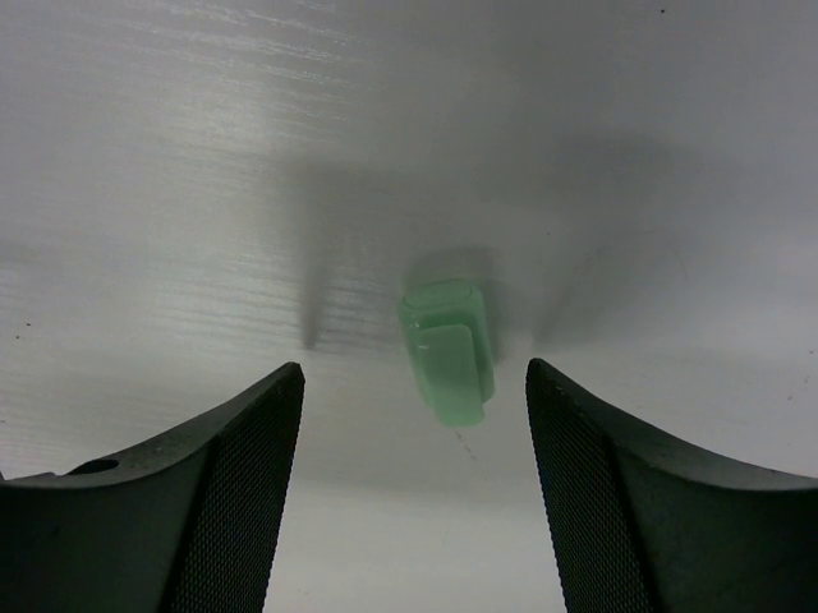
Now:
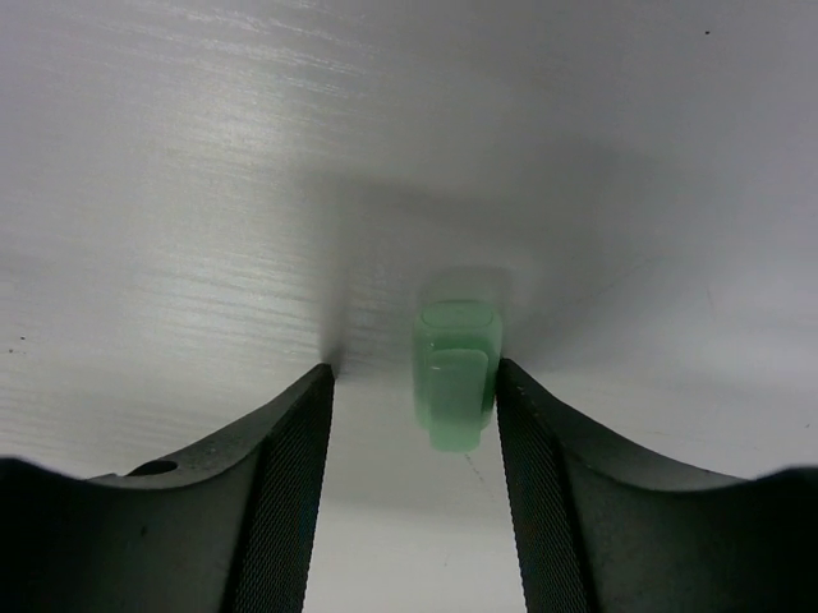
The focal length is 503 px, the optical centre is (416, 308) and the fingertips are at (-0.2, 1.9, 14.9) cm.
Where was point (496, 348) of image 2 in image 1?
[480, 322]
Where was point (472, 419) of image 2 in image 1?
[466, 396]
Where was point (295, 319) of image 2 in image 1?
[285, 301]
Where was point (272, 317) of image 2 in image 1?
[263, 299]
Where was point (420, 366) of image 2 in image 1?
[409, 346]
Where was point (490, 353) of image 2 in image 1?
[473, 327]
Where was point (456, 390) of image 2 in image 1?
[445, 366]
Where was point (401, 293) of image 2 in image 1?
[387, 273]
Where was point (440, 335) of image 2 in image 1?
[423, 315]
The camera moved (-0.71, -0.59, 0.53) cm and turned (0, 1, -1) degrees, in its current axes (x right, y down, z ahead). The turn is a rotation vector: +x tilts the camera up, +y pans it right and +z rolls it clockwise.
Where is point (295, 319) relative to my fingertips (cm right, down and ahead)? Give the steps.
Match in image 1: (285, 301)
Lens distortion: small
Corrected for the turn = (285, 301) rotated by (0, -1, 1) degrees = (276, 299)
Shift in y = 299 - 319 = -20 px
Pixels from centre = 299 - 308 = -9 px
Depth = (focal length * move down - pixels from centre * move ahead) / shift = (503 * (-0.59) - (-9) * 0.53) / (-20) = (-296.77 - (-4.77)) / (-20) = -292 / (-20) = 14.6 cm
Right of the camera = (x - centre x) * depth / focal length = (295 - 416) * 14.6 / 503 = -3.5 cm
Down from the camera = (y - centre y) * depth / focal length = (319 - 308) * 14.6 / 503 = 0.3 cm
Offset = (right, down, depth) - fingertips = (-3.5, 0.3, 14.6) - (-0.2, 1.9, 14.9) = (-3.3, -1.6, -0.3) cm
Is that point where the fingertips would close? maybe
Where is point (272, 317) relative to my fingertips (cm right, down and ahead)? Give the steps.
Match in image 1: (263, 299)
Lens distortion: small
Corrected for the turn = (263, 299) rotated by (0, -1, 1) degrees = (254, 296)
Shift in y = 296 - 317 = -21 px
Pixels from centre = 296 - 308 = -12 px
Depth = (focal length * move down - pixels from centre * move ahead) / shift = (503 * (-0.59) - (-12) * 0.53) / (-21) = (-296.77 - (-6.36)) / (-21) = -290.41 / (-21) = 13.8 cm
Right of the camera = (x - centre x) * depth / focal length = (272 - 416) * 13.8 / 503 = -4.0 cm
Down from the camera = (y - centre y) * depth / focal length = (317 - 308) * 13.8 / 503 = 0.2 cm
Offset = (right, down, depth) - fingertips = (-4.0, 0.2, 13.8) - (-0.2, 1.9, 14.9) = (-3.8, -1.7, -1.1) cm
Is that point where the fingertips would close? no
